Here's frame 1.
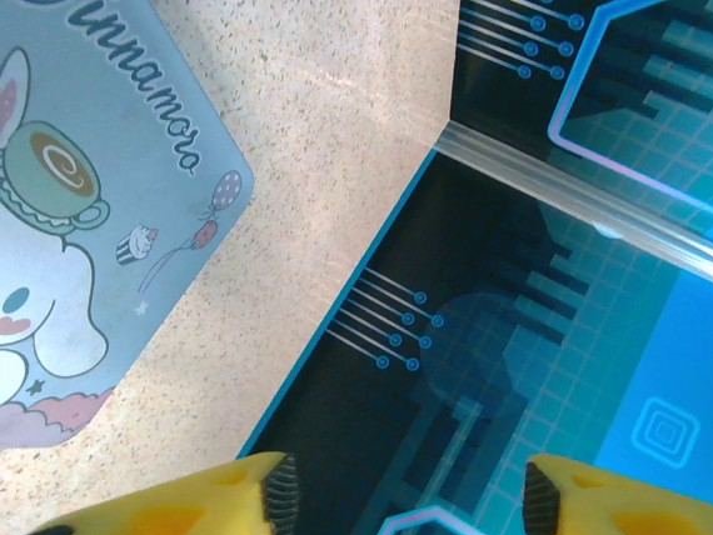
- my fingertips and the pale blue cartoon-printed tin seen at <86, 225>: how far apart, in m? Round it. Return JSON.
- {"estimate_m": 0.12}
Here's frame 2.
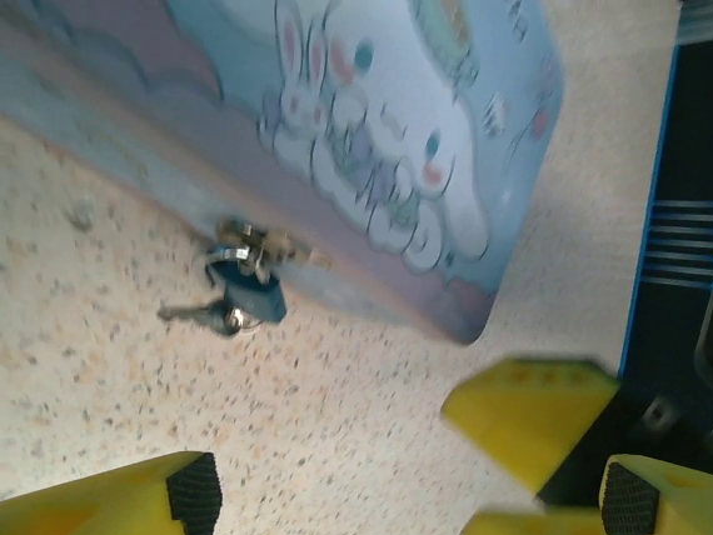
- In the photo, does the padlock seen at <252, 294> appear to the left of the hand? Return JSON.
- {"estimate": true}
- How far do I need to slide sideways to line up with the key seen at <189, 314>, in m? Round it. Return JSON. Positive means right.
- {"right_m": -0.08}
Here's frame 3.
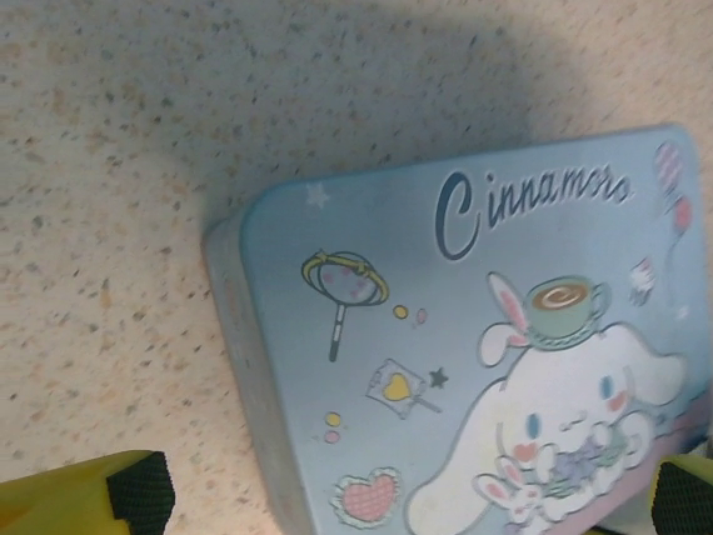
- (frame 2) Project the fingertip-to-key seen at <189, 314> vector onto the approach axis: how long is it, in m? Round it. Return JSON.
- {"estimate_m": 0.08}
